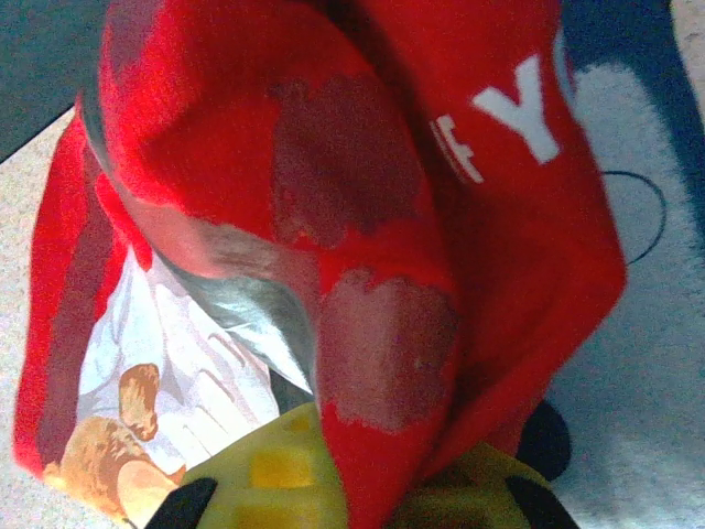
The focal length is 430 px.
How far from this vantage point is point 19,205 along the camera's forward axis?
1.165ft

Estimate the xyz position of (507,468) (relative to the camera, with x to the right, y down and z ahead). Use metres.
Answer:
(0.023, 0.030, 0.064)

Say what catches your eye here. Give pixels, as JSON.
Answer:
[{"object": "red t-shirt", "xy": [364, 254]}]

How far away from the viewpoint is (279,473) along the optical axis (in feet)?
0.225

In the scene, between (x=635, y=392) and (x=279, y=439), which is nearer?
(x=279, y=439)

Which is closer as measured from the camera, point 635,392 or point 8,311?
point 635,392

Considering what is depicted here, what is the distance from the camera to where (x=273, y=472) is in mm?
69

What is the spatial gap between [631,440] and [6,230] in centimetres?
45.6

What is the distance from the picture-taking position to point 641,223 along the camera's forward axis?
0.137 metres

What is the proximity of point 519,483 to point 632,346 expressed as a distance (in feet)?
0.335

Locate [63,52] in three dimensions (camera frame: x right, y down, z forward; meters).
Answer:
(-0.188, -0.140, 0.276)

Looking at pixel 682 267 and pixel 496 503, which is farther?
pixel 682 267

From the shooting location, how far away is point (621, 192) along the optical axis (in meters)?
0.136

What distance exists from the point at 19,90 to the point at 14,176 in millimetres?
92

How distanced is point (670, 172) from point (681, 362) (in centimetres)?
6.0

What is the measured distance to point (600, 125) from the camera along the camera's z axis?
0.138 m

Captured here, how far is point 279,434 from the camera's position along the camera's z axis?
0.249 feet

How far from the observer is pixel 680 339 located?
0.443ft
